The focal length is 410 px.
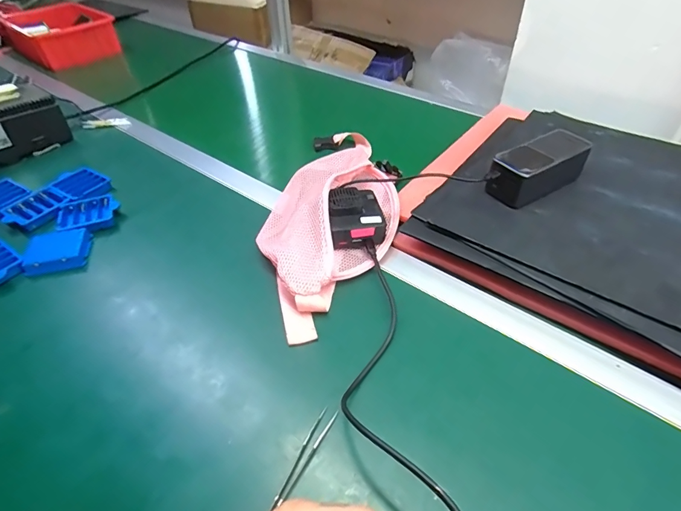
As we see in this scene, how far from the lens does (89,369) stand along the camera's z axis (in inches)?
15.55

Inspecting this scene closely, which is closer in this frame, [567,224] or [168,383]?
[168,383]

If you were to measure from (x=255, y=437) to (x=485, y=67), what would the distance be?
4.063 ft

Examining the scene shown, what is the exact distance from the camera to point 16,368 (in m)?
0.39

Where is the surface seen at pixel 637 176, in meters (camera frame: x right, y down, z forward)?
(0.387, -0.103, 0.529)

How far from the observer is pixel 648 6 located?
78.4 cm

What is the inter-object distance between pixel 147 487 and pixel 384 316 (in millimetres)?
259

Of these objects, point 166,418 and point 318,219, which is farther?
point 318,219

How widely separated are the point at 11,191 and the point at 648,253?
819mm

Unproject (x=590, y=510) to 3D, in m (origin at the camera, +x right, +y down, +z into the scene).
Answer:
(0.187, 0.191, 0.303)

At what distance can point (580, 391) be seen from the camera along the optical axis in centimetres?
35.7

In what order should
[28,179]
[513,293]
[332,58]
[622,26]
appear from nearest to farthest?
[513,293]
[28,179]
[622,26]
[332,58]

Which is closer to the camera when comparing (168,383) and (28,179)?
(168,383)

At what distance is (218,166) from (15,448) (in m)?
0.58

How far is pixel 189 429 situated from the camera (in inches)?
13.95

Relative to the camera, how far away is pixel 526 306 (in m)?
0.43

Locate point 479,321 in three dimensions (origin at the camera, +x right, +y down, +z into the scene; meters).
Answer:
(0.143, 0.067, 0.417)

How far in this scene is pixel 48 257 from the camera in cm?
49.6

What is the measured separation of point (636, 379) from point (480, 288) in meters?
0.16

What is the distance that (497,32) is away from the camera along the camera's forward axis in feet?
5.12

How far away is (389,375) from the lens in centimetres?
39.0

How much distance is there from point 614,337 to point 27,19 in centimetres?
143.7

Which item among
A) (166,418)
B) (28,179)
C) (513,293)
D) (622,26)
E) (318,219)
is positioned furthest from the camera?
(622,26)
